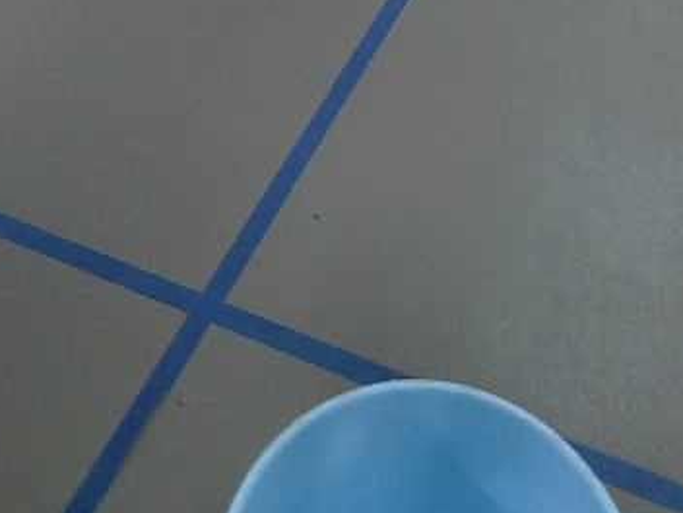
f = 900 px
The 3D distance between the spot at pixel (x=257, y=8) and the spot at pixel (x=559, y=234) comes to 192 mm.
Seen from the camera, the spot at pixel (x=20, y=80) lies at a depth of 421 mm.
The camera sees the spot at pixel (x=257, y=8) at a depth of 446 mm.
